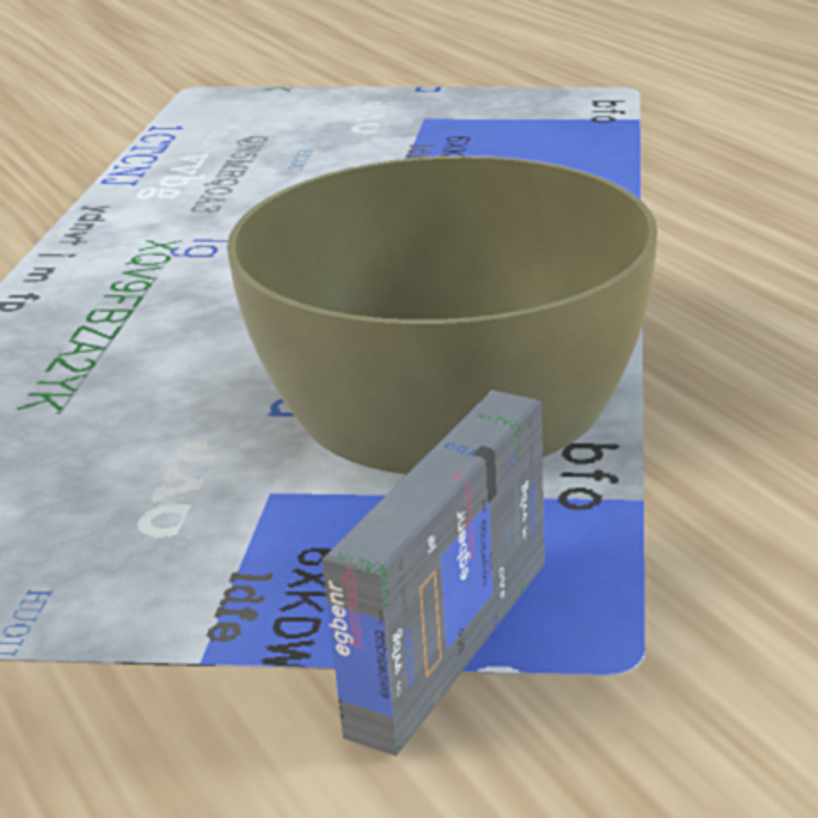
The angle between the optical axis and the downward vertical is 60 degrees.
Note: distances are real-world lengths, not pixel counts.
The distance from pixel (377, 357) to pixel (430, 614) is 3.0 inches.
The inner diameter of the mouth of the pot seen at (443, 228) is 4.2 inches.
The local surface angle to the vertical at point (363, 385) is 10 degrees.
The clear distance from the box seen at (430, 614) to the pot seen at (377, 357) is 0.9 inches.
